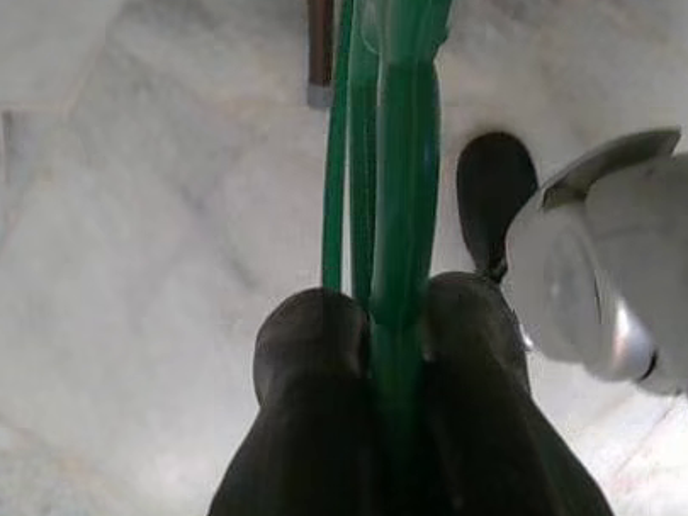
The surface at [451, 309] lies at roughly 83 millimetres from the camera.
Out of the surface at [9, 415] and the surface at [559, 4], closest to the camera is the surface at [559, 4].
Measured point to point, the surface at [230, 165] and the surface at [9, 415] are 342 millimetres apart.
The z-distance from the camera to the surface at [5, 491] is 683 millimetres.
